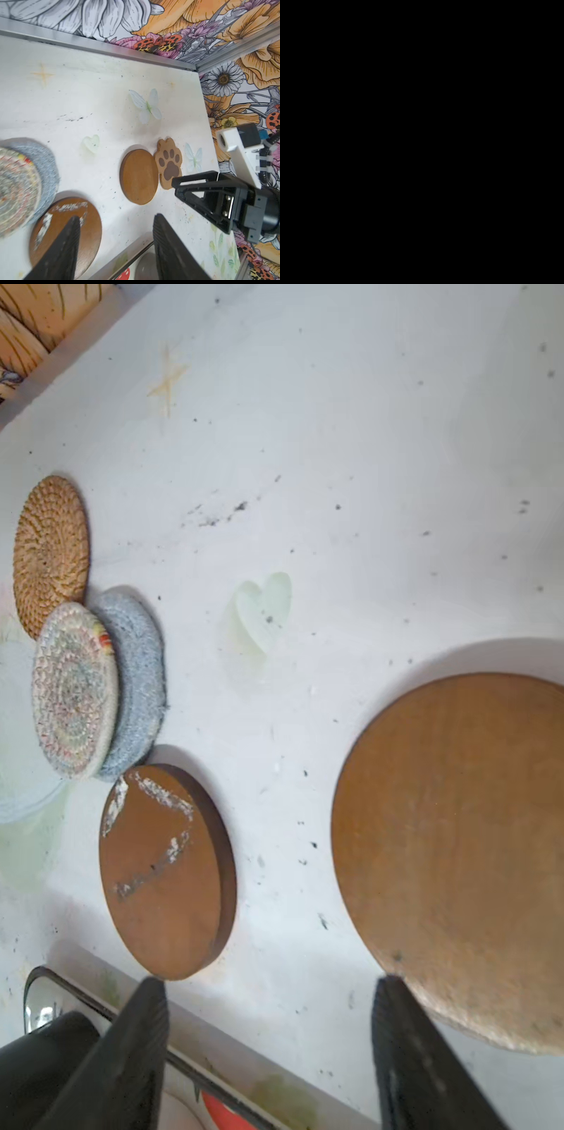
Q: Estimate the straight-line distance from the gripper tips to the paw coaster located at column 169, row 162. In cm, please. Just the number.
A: 35.0
